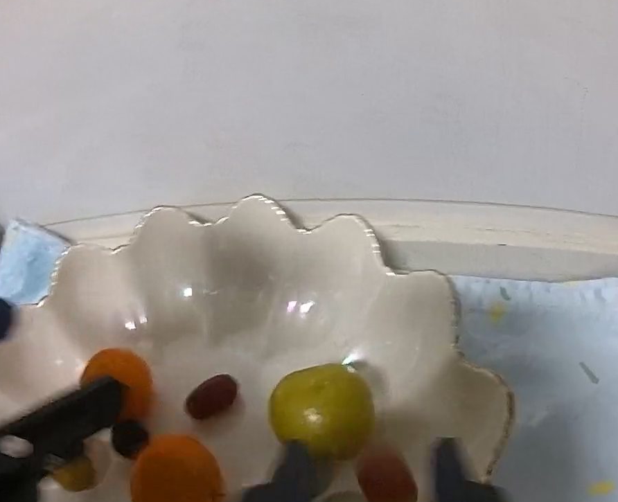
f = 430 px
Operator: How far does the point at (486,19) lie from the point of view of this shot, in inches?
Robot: Around 6.8 in.
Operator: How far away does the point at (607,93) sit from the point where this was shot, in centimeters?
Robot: Around 18.2 cm.
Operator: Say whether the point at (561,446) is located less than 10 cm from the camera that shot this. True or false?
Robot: False.
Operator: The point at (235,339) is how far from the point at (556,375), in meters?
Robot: Around 0.189 m.
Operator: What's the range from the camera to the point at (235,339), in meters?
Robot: Around 0.246 m.
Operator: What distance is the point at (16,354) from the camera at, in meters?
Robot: Around 0.210 m.
